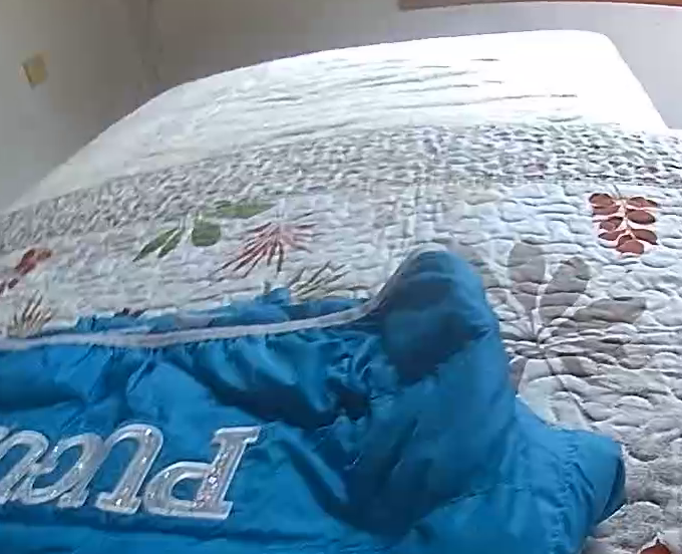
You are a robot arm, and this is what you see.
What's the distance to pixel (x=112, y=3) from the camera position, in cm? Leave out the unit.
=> 195.2
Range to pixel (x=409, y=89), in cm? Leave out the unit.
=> 87.4
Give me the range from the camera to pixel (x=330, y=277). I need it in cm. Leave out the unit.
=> 43.6
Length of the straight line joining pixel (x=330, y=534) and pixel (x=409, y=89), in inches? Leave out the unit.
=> 30.8
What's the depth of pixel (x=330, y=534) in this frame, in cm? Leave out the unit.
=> 18.8
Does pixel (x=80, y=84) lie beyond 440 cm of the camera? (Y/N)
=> N.
